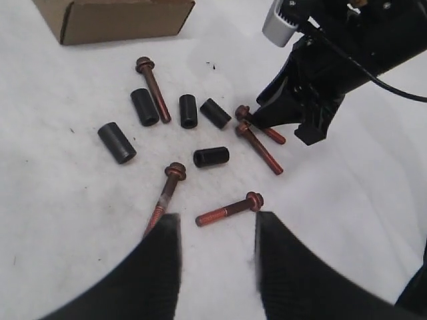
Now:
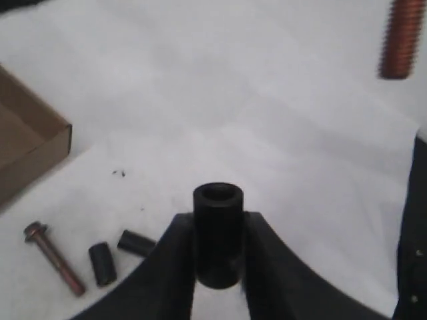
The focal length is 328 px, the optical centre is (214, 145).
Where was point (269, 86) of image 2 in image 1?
hidden
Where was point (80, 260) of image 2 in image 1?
[171, 103]
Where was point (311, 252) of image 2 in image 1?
[351, 194]
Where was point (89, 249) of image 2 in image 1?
[180, 97]
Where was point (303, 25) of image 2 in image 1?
hidden
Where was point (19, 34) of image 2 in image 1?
out of view
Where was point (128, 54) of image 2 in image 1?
out of view
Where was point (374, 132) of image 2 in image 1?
out of view
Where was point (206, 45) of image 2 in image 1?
hidden
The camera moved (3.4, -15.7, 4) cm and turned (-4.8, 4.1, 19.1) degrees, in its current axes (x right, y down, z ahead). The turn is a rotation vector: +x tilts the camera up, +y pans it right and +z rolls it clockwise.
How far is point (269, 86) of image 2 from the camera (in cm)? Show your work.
In image 1: hidden, so can't triangulate
Depth by eye ~ 56.0 cm
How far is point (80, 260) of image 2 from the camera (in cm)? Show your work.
In image 1: (171, 103)
Lens distortion: small
Corrected for the turn = (171, 103) rotated by (4.8, -4.1, -19.1) degrees = (130, 95)
Disparity in y = 95 - 260 = -165 px
Pixels from centre = 95 - 145 = -50 px
Depth = (focal length * move down - pixels from centre * move ahead) / disparity = (328 * (-15.7) - (-50) * 4) / (-165) = (-5149.6 - (-200)) / (-165) = -4949.6 / (-165) = 30.0 cm
